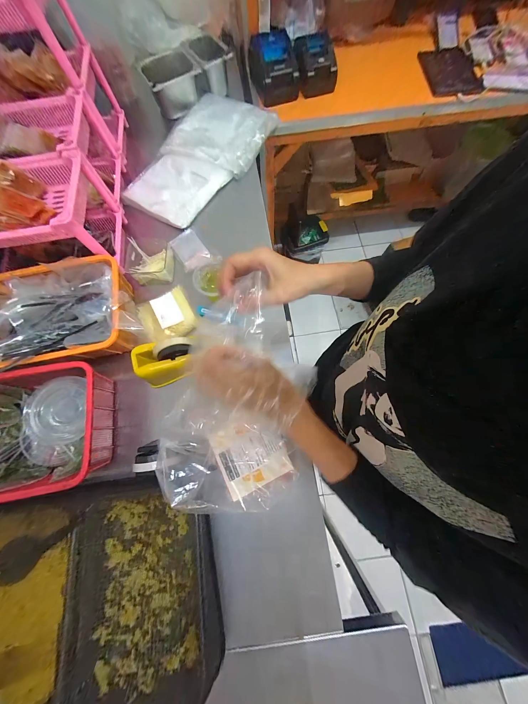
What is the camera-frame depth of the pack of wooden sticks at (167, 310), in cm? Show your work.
Edges: (144, 330), (191, 306)
Actual size across the view ~ 12.8 cm
Size in pixels = sqrt((191 - 144)**2 + (330 - 306)**2) = 53 px
Focal length ~ 220 px
Depth = focal length * actual size / size in pixels = 220 * 12.8 / 53 = 53.1 cm
